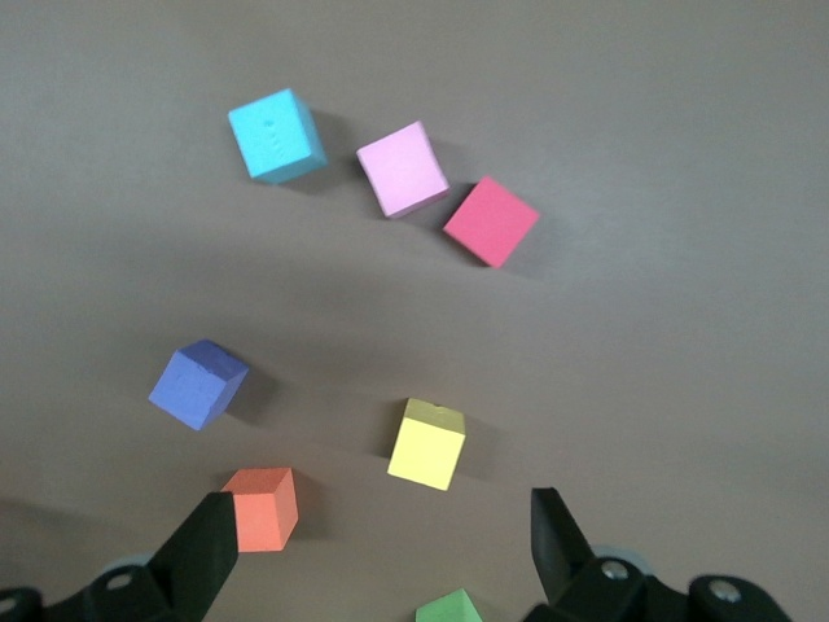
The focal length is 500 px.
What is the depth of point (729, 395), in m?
0.50
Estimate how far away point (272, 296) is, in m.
0.52
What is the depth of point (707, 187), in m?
0.47
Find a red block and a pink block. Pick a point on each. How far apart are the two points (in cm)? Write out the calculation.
Red block: pixel (263, 491), depth ~ 49.1 cm
Pink block: pixel (402, 167), depth ~ 43.4 cm
Offset across the image ~ 33.2 cm
Depth offset = 49.1 - 43.4 = 5.7 cm
Total distance = sqrt(offset across the image**2 + depth offset**2) = sqrt(33.2**2 + 5.7**2) = 33.7 cm
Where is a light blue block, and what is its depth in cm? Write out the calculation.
Location: (275, 130)
Edges: (263, 99), (293, 177)
Apparent span = sqrt((293 - 263)**2 + (177 - 99)**2) = 84 px
Real span ~ 7.3 cm
Depth = focal length * real span / apparent span = 500 * 7.3 / 84 = 43.5 cm
